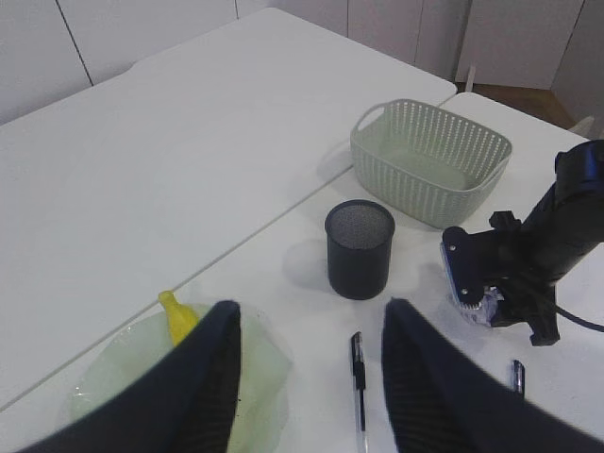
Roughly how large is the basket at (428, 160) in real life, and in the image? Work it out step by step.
True size ≈ 21.4 cm
Edges: (354, 127), (490, 191)
Apparent size = √((490 - 354)² + (191 - 127)²) = 150 px
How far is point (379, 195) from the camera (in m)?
0.709
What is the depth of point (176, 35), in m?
1.077
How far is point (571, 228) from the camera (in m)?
0.409
